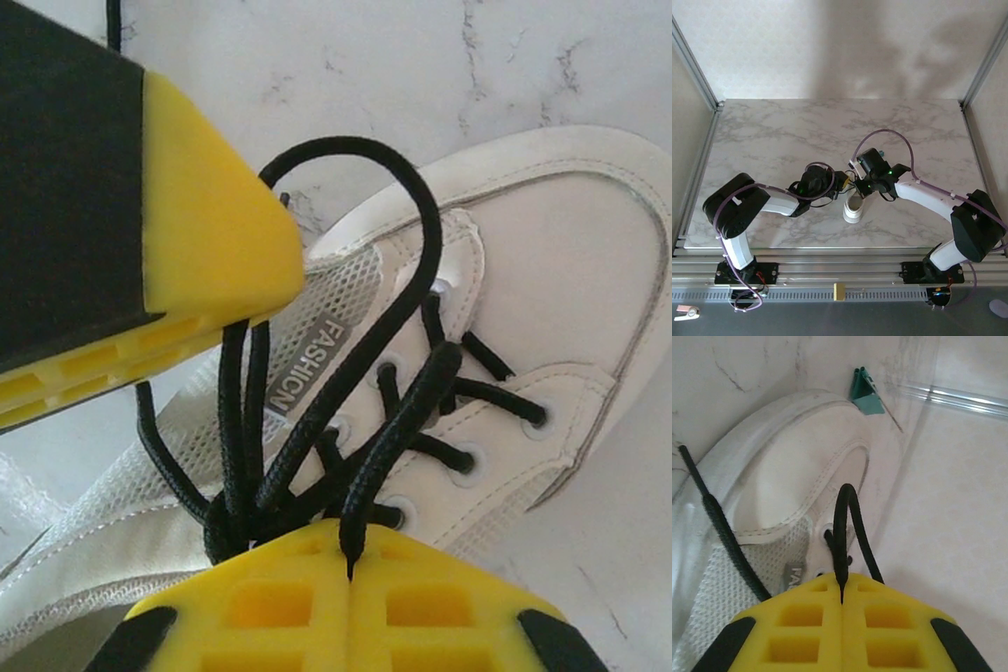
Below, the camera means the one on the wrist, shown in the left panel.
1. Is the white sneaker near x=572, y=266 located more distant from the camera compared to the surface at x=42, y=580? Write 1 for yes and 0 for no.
1
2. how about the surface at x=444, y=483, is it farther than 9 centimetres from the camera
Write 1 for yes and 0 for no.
1
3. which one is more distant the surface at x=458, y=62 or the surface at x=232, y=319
The surface at x=458, y=62.
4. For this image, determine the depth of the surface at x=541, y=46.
About 18.2 centimetres.
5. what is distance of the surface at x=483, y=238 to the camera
About 17.7 centimetres.
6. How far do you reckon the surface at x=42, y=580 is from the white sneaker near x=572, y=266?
About 16.4 centimetres.
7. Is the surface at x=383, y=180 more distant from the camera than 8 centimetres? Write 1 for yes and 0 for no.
1
